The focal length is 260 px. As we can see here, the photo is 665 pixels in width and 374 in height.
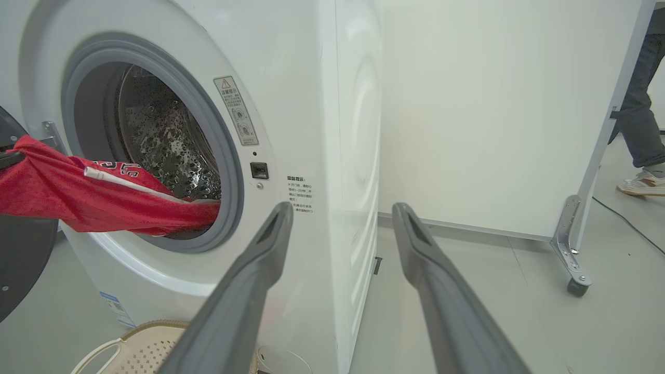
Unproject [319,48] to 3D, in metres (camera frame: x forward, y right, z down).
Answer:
(0.223, -0.012, -0.137)

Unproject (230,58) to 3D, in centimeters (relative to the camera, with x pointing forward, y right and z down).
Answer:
(24.7, -10.0, -14.3)

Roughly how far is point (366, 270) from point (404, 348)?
0.631 ft

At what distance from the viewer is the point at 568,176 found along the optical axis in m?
0.685

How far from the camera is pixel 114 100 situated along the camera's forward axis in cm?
42.7

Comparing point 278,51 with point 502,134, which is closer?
point 278,51

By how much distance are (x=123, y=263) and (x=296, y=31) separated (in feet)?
1.701

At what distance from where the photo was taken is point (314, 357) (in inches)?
17.45

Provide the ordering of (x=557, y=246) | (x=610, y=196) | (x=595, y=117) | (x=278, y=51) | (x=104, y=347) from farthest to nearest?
1. (x=610, y=196)
2. (x=557, y=246)
3. (x=595, y=117)
4. (x=104, y=347)
5. (x=278, y=51)

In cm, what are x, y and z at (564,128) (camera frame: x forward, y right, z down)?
(63.4, 59.5, -19.6)

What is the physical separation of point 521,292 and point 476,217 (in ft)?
0.820

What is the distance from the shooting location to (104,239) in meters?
0.474

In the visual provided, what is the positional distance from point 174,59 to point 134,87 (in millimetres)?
258

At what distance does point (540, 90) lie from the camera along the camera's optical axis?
0.613m

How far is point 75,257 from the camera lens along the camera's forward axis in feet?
2.911

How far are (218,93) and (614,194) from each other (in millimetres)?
1723

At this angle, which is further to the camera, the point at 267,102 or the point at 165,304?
the point at 165,304

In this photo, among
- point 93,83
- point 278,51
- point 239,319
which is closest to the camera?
point 239,319

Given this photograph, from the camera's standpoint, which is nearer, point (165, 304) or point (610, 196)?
point (165, 304)

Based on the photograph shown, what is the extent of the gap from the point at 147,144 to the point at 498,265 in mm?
1002

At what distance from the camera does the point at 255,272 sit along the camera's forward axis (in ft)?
0.246

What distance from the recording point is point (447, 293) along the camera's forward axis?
73 mm

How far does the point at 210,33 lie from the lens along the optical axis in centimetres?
24.2
